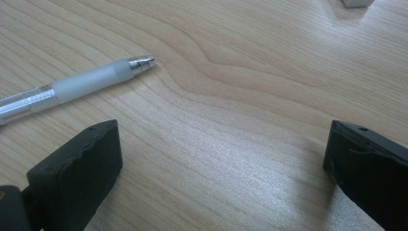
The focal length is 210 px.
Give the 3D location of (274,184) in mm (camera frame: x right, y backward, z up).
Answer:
(32, -93, -31)

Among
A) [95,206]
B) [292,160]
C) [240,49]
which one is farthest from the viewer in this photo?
[240,49]

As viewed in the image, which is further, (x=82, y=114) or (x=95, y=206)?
(x=82, y=114)

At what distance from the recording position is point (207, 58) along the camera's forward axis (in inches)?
4.94

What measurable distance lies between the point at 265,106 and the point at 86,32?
12.3 cm

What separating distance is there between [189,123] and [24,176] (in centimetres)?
8.0

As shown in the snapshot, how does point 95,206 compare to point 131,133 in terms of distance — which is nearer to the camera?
point 95,206

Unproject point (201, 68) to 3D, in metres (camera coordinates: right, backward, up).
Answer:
(-0.001, -0.122, 0.028)

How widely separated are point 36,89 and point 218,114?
93 millimetres

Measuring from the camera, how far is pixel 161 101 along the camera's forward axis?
112 millimetres

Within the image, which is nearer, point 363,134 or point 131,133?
point 363,134

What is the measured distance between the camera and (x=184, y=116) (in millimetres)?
108

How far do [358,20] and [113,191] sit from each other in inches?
7.10

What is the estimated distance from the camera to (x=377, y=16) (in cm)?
14.1

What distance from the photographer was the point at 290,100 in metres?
0.112

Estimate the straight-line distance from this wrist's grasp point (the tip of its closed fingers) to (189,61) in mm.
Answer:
46

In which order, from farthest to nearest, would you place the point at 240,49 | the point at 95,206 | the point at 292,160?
the point at 240,49 → the point at 292,160 → the point at 95,206

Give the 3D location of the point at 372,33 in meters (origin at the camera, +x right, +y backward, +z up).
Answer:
(0.110, -0.134, 0.053)

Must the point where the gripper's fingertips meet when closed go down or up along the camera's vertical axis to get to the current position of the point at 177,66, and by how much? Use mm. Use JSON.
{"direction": "up", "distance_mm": 37}

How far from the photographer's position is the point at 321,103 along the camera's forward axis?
4.37 inches

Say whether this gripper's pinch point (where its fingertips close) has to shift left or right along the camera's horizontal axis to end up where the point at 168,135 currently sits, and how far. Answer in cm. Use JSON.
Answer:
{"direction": "left", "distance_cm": 2.6}

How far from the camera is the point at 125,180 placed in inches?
3.69

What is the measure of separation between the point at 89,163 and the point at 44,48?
108mm

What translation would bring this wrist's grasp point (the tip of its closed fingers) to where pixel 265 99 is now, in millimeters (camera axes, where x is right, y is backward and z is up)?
(24, 0, 17)

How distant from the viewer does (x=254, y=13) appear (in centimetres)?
14.3

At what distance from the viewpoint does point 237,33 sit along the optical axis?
0.135 m

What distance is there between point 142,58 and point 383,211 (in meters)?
0.120
